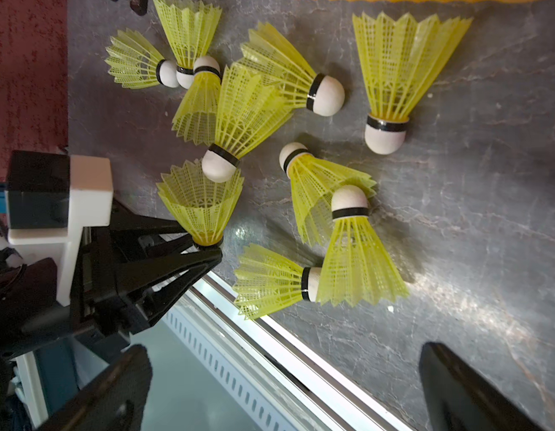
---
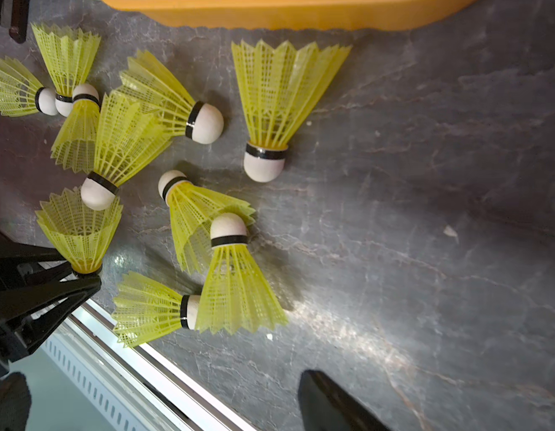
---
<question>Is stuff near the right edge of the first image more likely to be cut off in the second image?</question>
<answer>No.</answer>
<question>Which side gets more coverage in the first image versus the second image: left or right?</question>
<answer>Left.</answer>
